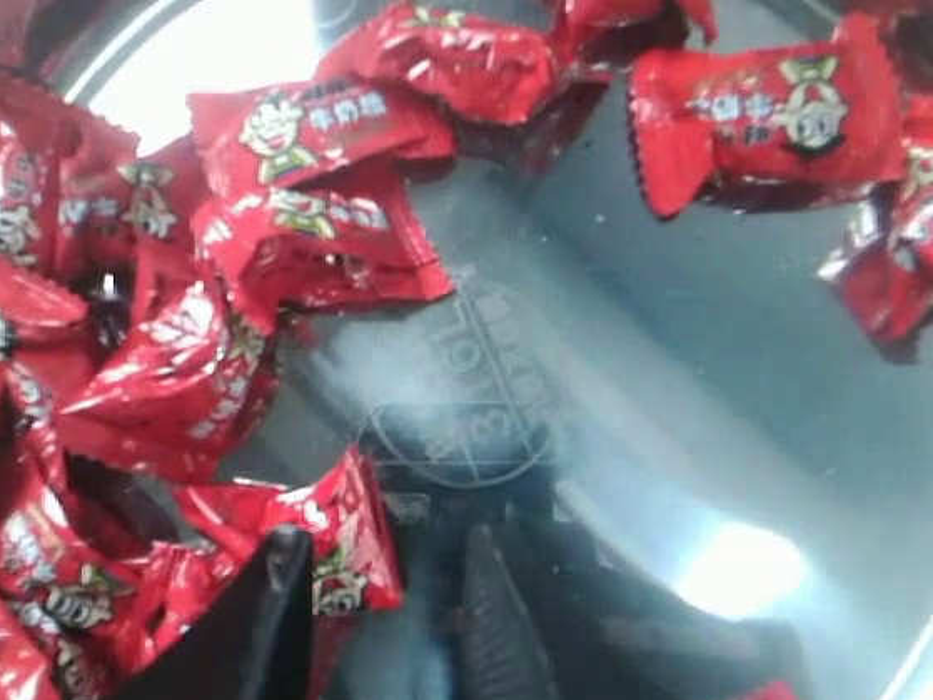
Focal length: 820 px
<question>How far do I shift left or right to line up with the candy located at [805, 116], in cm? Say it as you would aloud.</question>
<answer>Seven centimetres right.</answer>
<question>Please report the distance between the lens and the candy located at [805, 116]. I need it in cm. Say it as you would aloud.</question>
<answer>Thirteen centimetres.</answer>
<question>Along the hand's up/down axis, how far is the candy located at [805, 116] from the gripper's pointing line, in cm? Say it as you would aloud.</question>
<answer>Six centimetres up.</answer>
